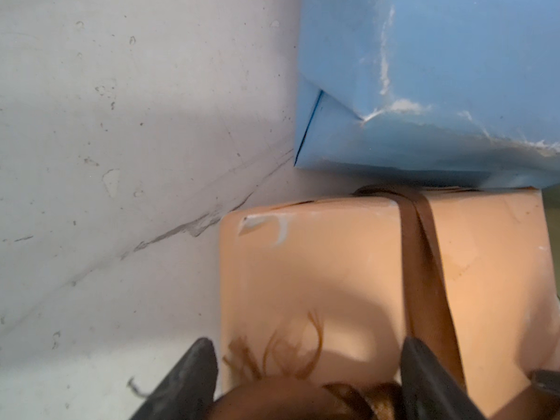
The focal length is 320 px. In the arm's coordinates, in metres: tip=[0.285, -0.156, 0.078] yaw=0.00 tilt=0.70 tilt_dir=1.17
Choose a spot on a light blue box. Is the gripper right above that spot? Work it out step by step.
Light blue box: at (470, 76)
Where the gripper would land: (314, 356)
Gap right in the picture ~ 0.047 m
Gap up in the picture ~ 0.081 m
Picture right, in the arm's axes = (cos(yaw), sin(yaw)) = (cos(0.00), sin(0.00)) = (1.000, 0.000)
Picture up, in the arm's axes = (-sin(yaw), cos(yaw)) = (0.000, 1.000)
Move = gap right * picture right + gap up * picture up = 0.047 * (1.000, 0.000) + 0.081 * (0.000, 1.000) = (0.047, 0.081) m
Target = tip + move = (0.285, -0.156) + (0.047, 0.081) = (0.332, -0.075) m
Distance to move = sqrt(0.047**2 + 0.081**2) = 0.094 m
Lined up (within 0.02 m)? 0.094 >= 0.02, so no
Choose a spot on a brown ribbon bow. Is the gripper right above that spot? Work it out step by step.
Brown ribbon bow: at (272, 413)
Where the gripper would land: (314, 356)
Gap right in the picture ~ -0.015 m
Gap up in the picture ~ -0.006 m
Picture right, in the arm's axes = (cos(yaw), sin(yaw)) = (cos(0.00), sin(0.00)) = (1.000, 0.000)
Picture up, in the arm's axes = (-sin(yaw), cos(yaw)) = (0.000, 1.000)
Move = gap right * picture right + gap up * picture up = -0.015 * (1.000, 0.000) + (-0.006) * (0.000, 1.000) = (-0.015, -0.006) m
Target = tip + move = (0.285, -0.156) + (-0.015, -0.006) = (0.270, -0.162) m
Distance to move = sqrt((-0.015)**2 + (-0.006)**2) = 0.016 m
Lined up (within 0.02 m)? 0.016 < 0.02, so yes
